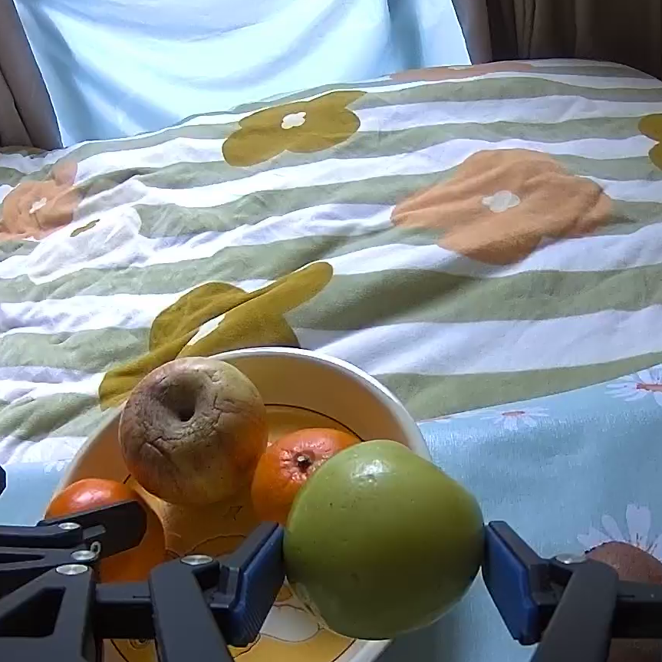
Operator: Suppose a person claims the orange at (296, 453) is closer to the lens than the green apple. Is that person right or wrong?
Robot: wrong
Operator: In a camera coordinate system whose z axis points into the scene, would the green apple sit at a higher z than the orange at (296, 453)?
Robot: no
